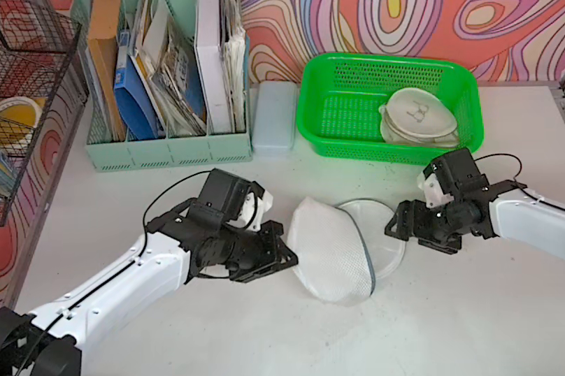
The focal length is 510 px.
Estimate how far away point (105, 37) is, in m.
0.847
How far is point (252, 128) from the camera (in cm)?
111.4
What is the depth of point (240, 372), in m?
0.846
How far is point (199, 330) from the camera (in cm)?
86.1
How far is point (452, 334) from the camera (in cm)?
86.8
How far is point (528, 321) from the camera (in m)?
0.861
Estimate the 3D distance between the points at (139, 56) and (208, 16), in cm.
15.1
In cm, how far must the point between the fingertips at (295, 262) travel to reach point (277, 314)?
12.2
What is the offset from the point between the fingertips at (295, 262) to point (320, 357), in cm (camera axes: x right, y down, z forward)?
4.1, 15.7, 0.7
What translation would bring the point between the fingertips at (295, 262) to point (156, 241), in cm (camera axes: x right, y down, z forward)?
-15.5, -8.5, -24.2
